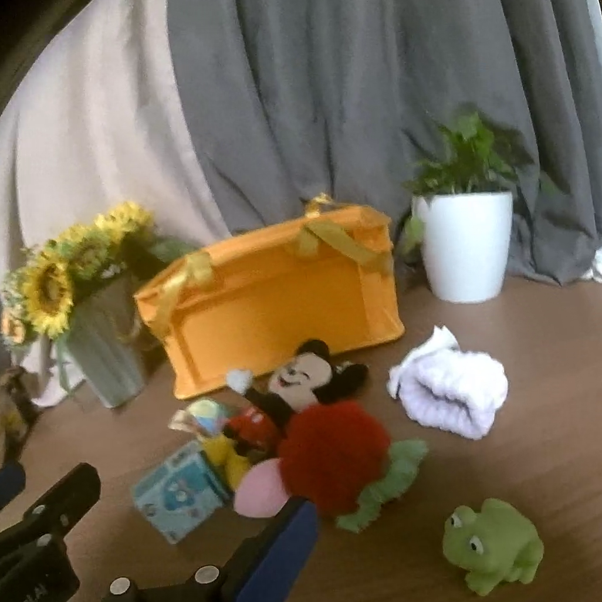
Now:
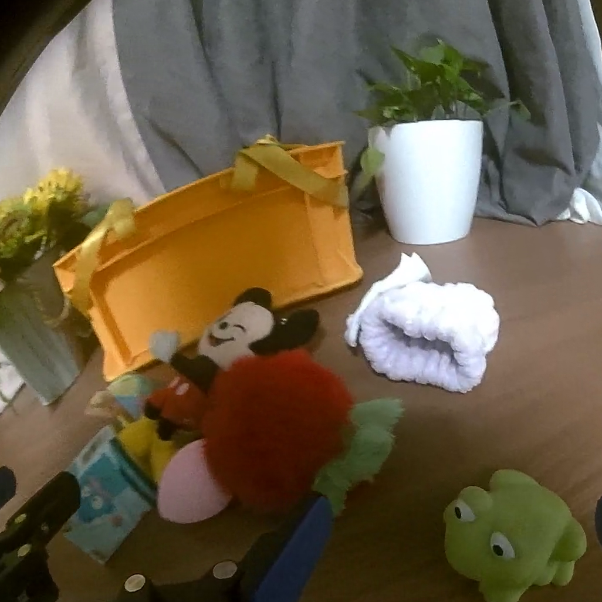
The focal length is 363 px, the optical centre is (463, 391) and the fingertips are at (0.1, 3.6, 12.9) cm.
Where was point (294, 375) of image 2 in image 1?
[348, 421]
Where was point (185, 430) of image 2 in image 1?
[257, 450]
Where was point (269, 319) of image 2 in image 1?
[328, 370]
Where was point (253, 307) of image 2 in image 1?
[315, 358]
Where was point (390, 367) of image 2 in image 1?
[421, 416]
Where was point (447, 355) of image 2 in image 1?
[464, 411]
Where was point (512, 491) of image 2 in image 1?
[492, 513]
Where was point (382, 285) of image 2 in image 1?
[417, 352]
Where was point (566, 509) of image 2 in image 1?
[533, 529]
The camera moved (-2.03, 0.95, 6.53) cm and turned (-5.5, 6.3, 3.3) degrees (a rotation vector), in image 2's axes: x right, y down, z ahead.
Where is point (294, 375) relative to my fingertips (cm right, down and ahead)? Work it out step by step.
In image 1: (348, 421)
Lens distortion: too large to triangulate
Estimated depth ≈ 14.4 cm
Right of the camera ≈ -7.3 cm
Down from the camera ≈ -0.7 cm
From the fingertips = (right, down, depth) - fingertips = (-7.3, -0.7, 14.4) - (0.1, 3.6, 12.9) = (-7.4, -4.3, 1.5) cm
Between the fingers? no
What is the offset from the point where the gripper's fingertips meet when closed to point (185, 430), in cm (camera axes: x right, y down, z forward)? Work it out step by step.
In image 1: (257, 450)
Lens distortion: too large to triangulate
Estimated depth ≈ 16.8 cm
Right of the camera ≈ -16.6 cm
Down from the camera ≈ 2.4 cm
From the fingertips = (right, down, depth) - fingertips = (-16.6, 2.4, 16.8) - (0.1, 3.6, 12.9) = (-16.7, -1.2, 3.9) cm
Between the fingers? no
